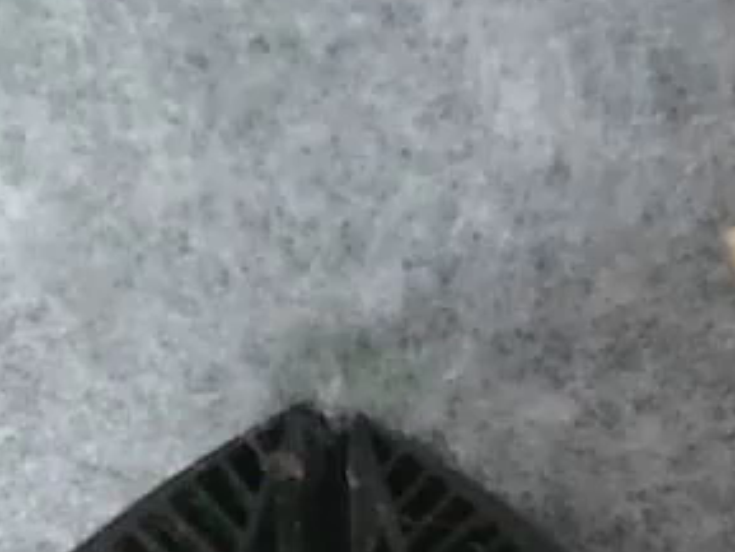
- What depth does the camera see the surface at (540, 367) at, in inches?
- 5.6in
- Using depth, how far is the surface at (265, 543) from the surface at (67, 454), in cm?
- 4.3cm
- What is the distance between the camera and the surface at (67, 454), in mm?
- 145mm
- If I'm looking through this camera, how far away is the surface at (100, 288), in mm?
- 143mm
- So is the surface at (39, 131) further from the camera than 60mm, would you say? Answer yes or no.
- yes
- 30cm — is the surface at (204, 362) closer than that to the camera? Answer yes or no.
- yes
